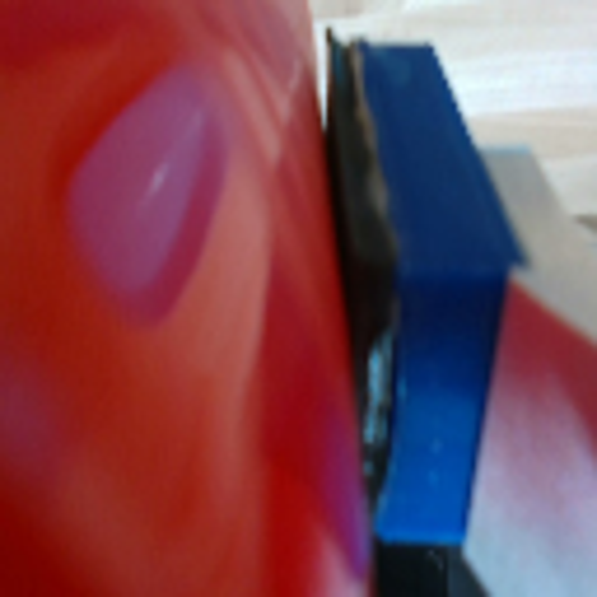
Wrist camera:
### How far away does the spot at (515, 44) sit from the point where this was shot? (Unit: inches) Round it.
16 in

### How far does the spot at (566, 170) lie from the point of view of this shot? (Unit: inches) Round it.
18 in

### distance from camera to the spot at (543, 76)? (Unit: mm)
421 mm

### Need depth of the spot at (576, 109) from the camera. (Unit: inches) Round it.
17 in

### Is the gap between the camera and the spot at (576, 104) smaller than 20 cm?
no

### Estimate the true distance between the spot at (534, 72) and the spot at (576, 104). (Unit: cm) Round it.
4 cm

